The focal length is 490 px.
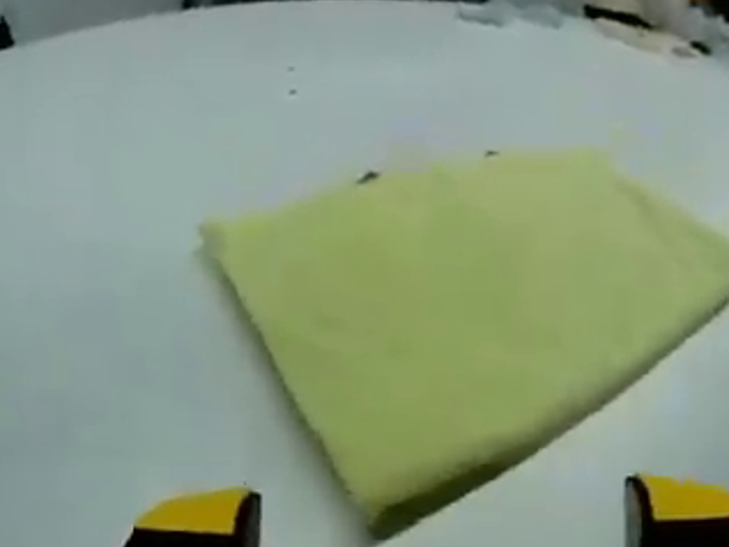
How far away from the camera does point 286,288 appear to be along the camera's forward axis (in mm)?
264

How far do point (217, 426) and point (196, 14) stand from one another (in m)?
0.906

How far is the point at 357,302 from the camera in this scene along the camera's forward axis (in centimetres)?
26.2

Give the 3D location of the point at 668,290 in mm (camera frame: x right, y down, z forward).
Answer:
(205, 13, 287)

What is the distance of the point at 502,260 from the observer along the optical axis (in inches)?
11.83

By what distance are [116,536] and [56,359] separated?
0.345 ft

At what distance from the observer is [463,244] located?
0.309 meters

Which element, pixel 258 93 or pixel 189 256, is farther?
pixel 258 93

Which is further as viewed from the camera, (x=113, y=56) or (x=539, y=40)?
(x=539, y=40)

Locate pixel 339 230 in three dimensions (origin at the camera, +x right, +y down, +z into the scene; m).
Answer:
(-0.016, -0.026, 0.305)

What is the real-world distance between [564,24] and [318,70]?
953mm

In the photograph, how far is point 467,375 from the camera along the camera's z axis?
0.229 m

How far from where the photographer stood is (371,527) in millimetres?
173

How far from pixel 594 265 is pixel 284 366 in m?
0.212

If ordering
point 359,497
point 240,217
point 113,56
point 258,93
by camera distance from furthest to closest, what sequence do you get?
point 113,56
point 258,93
point 240,217
point 359,497

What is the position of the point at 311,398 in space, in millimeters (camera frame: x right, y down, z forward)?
(-24, 55, 212)

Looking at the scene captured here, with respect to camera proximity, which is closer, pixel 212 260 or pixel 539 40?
pixel 212 260

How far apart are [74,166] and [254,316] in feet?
0.850

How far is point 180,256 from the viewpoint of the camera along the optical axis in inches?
11.33

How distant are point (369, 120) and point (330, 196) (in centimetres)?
15.6

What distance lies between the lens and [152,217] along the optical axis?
317mm

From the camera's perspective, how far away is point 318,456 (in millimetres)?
196

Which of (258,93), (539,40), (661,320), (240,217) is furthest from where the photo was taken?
(539,40)
